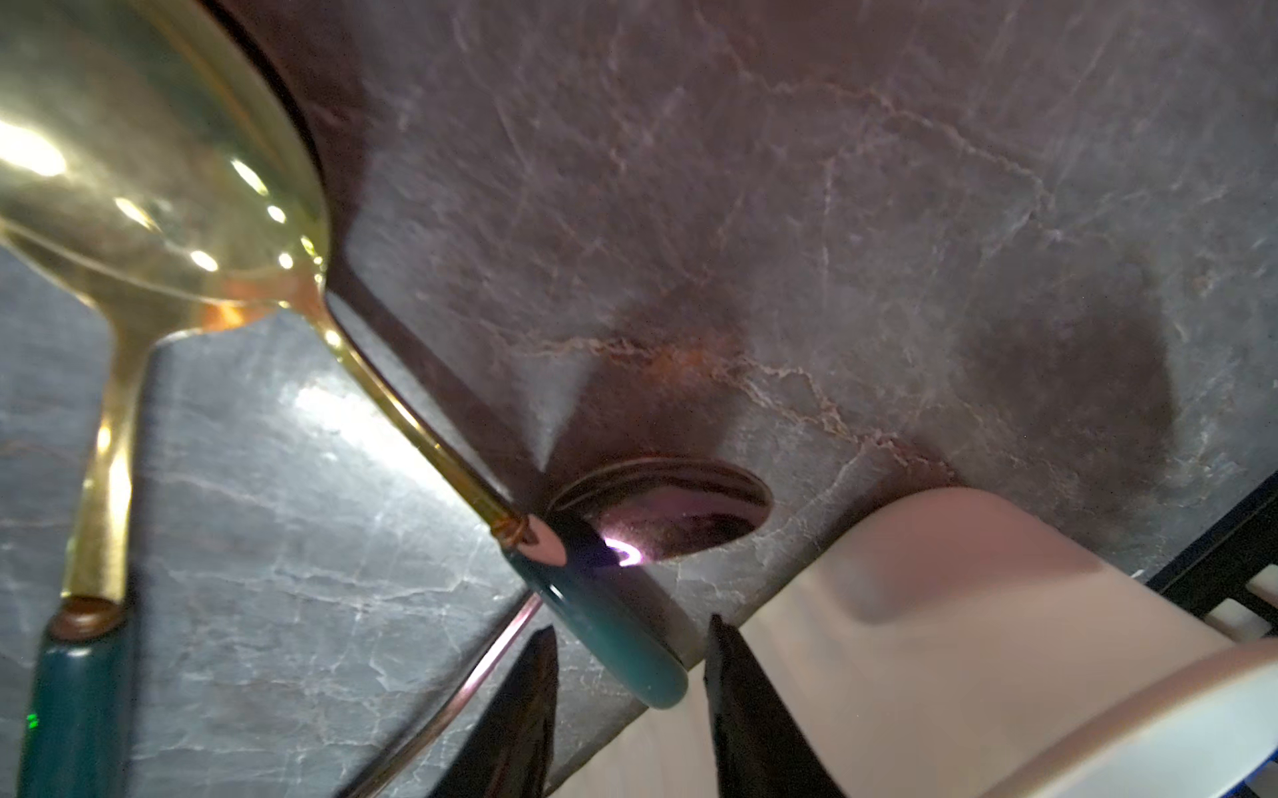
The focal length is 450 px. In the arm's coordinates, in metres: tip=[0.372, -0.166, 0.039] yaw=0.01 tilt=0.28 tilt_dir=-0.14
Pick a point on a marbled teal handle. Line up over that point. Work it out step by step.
Marbled teal handle: at (619, 638)
Going straight down, the gripper lands at: (620, 596)
Offset right in the image ≈ -0.001 m
Offset up in the image ≈ -0.013 m
Image right, in the arm's axes = (cos(yaw), sin(yaw)) = (cos(0.01), sin(0.01)) = (1.000, 0.010)
Image up, in the arm's axes = (-sin(yaw), cos(yaw)) = (-0.010, 1.000)
Move = offset right · image right + offset up · image up = -0.001 · (1.000, 0.010) + (-0.013) · (-0.010, 1.000) = (-0.001, -0.013) m
Goal = tip + move = (0.372, -0.166) + (-0.001, -0.013) = (0.371, -0.179) m
Distance to move = √((-0.001)² + (-0.013)²) = 0.013 m
Lined up before moving (within 0.02 m)? 0.013 < 0.02, so yes
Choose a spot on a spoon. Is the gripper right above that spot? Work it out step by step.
Spoon: at (162, 192)
Going straight down, the gripper lands at: (620, 596)
Offset right in the image ≈ -0.058 m
Offset up in the image ≈ 0.084 m
Image right, in the arm's axes = (cos(yaw), sin(yaw)) = (cos(0.01), sin(0.01)) = (1.000, 0.010)
Image up, in the arm's axes = (-sin(yaw), cos(yaw)) = (-0.010, 1.000)
Move = offset right · image right + offset up · image up = -0.058 · (1.000, 0.010) + 0.084 · (-0.010, 1.000) = (-0.059, 0.083) m
Goal = tip + move = (0.372, -0.166) + (-0.059, 0.083) = (0.313, -0.083) m
Distance to move = √((-0.059)² + 0.083²) = 0.102 m
Lined up (within 0.02 m)? 0.102 ≥ 0.02, so no
